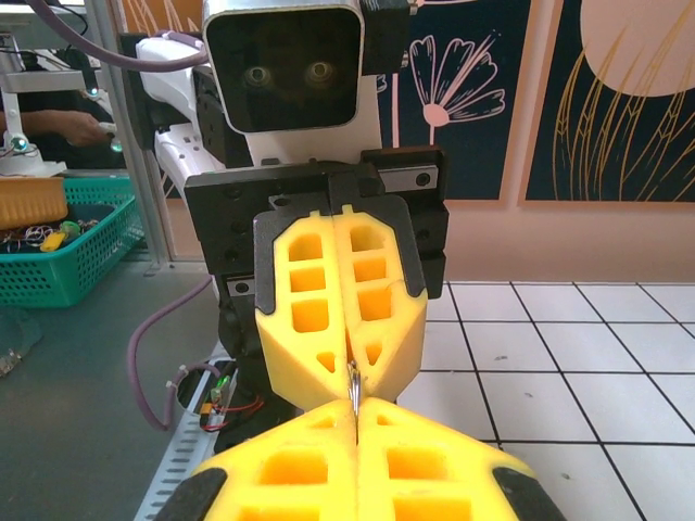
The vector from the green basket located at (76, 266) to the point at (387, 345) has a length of 65.4 cm.
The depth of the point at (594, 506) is 36.4 cm.
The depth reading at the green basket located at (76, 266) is 62.5 cm.
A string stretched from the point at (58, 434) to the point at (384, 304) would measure 46.7 cm.
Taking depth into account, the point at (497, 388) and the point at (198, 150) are 42.0 cm apart.
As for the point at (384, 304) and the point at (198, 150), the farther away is the point at (198, 150).
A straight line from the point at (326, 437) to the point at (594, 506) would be 40.4 cm long.
